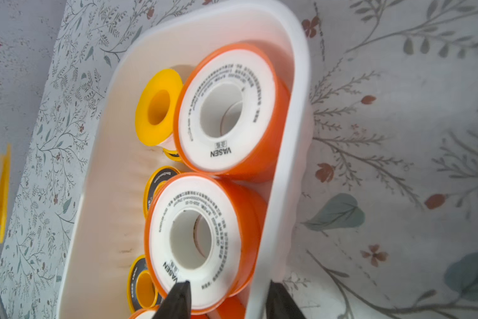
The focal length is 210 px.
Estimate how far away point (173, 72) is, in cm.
16.1
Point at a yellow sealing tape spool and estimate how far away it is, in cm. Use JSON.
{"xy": [155, 111], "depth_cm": 17.5}
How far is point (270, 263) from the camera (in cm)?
8.7
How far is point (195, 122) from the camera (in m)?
0.132
